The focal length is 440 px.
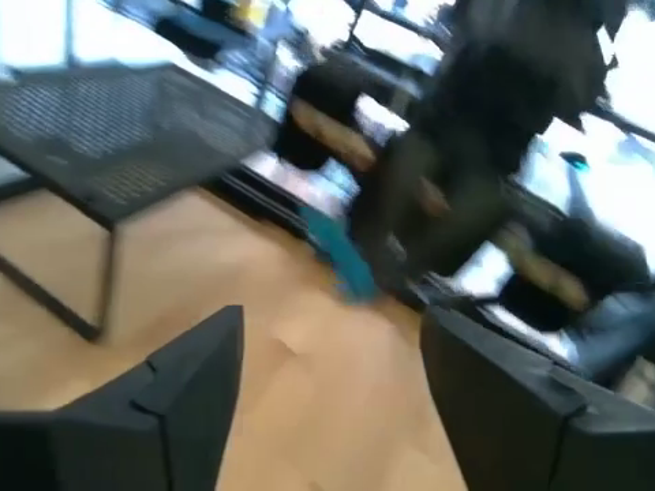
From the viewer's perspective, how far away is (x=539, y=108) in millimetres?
204

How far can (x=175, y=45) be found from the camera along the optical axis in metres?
2.222

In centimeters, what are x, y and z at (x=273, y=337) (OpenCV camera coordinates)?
(-6.2, 10.5, 49.8)

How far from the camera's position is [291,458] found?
395 mm

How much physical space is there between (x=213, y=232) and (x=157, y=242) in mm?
83

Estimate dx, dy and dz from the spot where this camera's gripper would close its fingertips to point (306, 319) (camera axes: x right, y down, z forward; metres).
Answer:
(-0.028, 0.071, 0.430)

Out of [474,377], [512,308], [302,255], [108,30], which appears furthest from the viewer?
[108,30]

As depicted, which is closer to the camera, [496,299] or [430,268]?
[430,268]

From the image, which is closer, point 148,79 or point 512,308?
point 512,308

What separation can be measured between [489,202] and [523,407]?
5.65 inches

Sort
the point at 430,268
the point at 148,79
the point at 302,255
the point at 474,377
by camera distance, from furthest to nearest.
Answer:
the point at 302,255 → the point at 148,79 → the point at 430,268 → the point at 474,377

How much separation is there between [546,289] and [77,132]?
402 millimetres

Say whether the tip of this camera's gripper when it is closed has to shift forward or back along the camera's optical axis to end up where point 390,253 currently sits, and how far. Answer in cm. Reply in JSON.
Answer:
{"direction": "forward", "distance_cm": 7.4}

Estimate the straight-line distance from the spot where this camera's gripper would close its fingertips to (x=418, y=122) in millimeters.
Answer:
141

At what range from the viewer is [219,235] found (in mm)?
605

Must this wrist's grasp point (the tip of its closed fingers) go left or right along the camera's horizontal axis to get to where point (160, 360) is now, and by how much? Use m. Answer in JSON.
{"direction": "left", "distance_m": 0.029}

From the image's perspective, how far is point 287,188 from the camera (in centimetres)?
73.3

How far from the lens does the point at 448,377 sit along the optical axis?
92 mm

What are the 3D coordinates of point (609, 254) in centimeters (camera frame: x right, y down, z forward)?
(12.3, 0.4, 20.3)

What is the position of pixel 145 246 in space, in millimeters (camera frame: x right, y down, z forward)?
(-227, 1, 532)

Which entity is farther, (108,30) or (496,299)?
(108,30)

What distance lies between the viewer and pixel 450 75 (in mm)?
222

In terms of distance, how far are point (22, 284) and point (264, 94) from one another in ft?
6.412

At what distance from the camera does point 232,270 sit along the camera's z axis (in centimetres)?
55.8

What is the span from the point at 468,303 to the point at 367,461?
0.276m

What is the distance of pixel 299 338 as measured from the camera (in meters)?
0.512

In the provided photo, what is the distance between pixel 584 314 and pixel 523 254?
4.0cm
